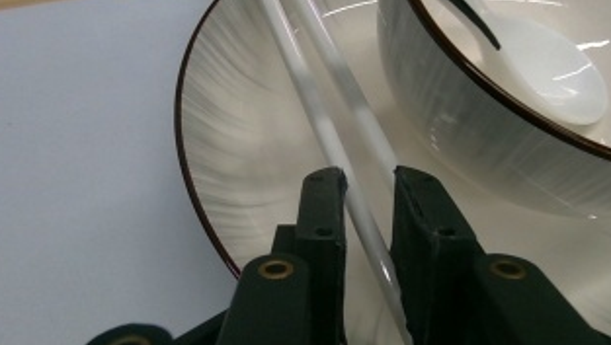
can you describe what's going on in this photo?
a dark two-fingered gripper is reaching over a dish with a thin dark rim on a pale surface. two long white sticks that look like chopsticks lie across the dish, and a bowl with a spoon in it sits on the right.

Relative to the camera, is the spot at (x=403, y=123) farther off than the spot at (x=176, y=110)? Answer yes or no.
Yes

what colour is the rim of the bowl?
dark brown

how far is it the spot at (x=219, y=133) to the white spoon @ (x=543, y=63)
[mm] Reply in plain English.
~111 mm

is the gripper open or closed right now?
it's partly open

